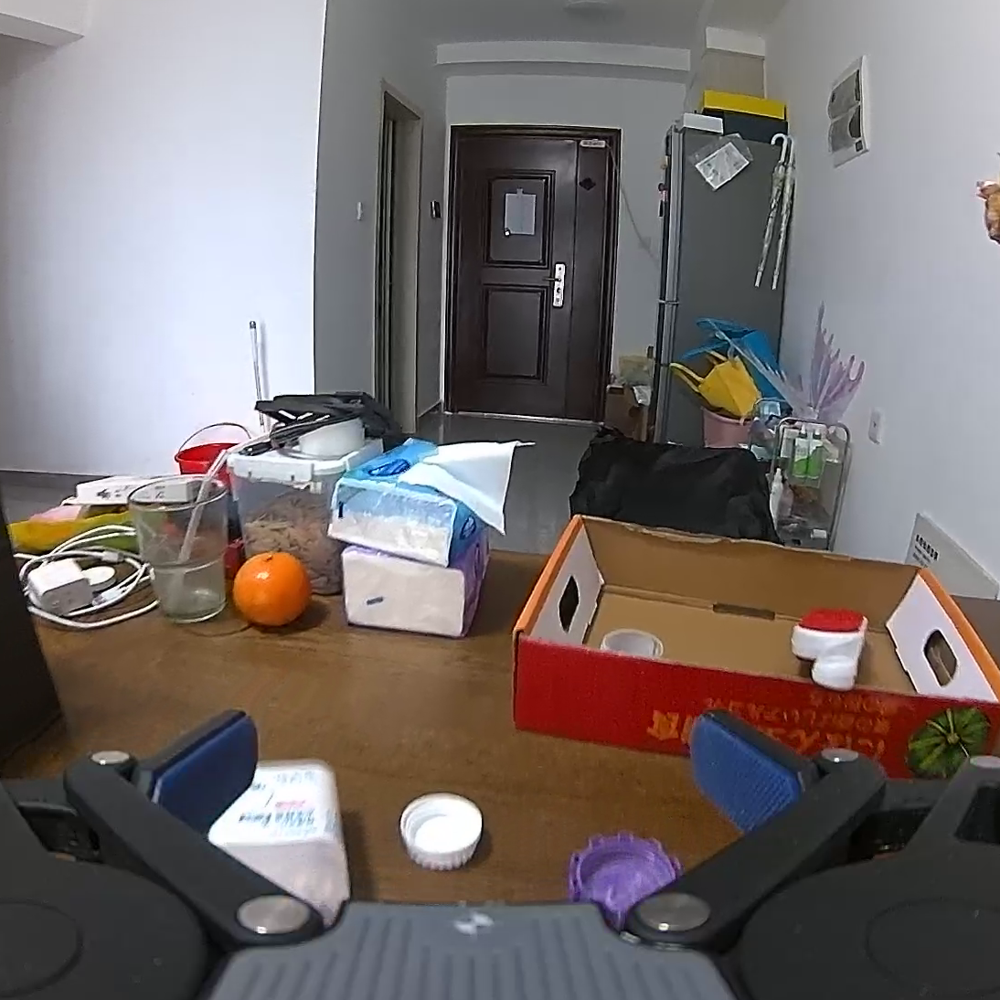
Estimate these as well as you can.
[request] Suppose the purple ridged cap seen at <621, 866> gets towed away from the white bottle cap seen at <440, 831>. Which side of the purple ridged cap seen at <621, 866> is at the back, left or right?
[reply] left
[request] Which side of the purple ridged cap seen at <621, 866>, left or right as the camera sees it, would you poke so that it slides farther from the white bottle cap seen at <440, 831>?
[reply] left
